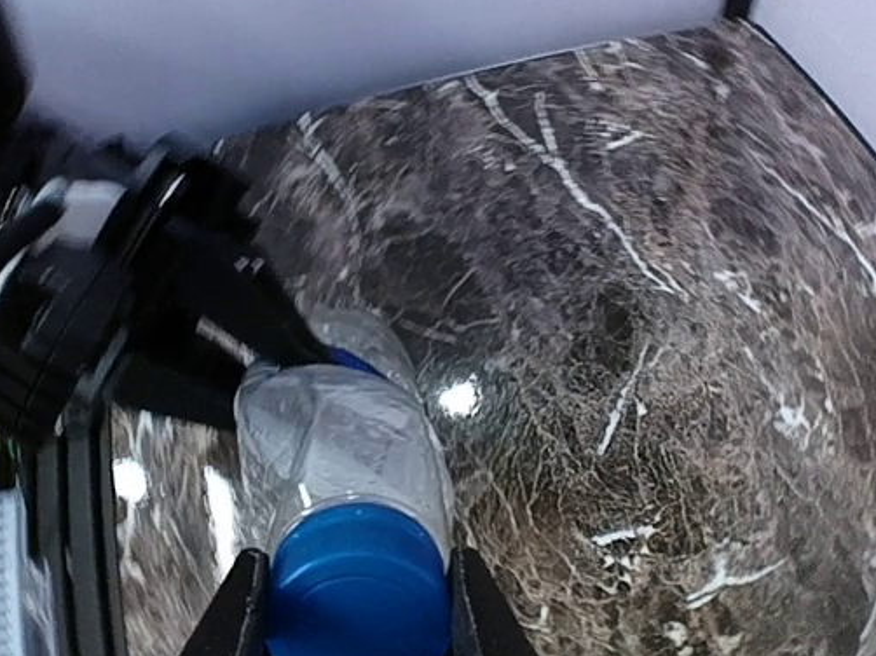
Question: In the direction the gripper is pointing, how far off is the bottle in cm?
Answer: Approx. 3 centimetres

Question: Is the blue cap at (360, 602) at a distance of less than 2.4 centimetres from the tips of the gripper fingers?
Answer: Yes

